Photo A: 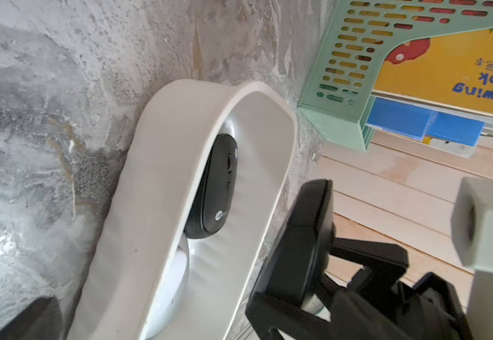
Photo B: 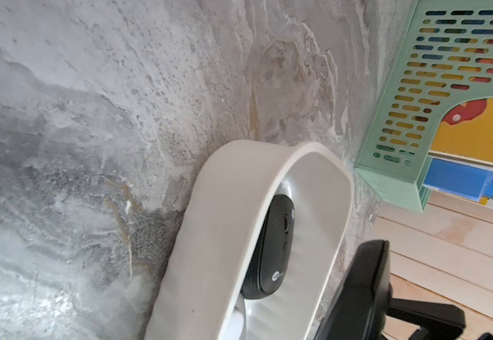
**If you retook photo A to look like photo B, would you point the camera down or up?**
up

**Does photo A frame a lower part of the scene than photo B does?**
yes

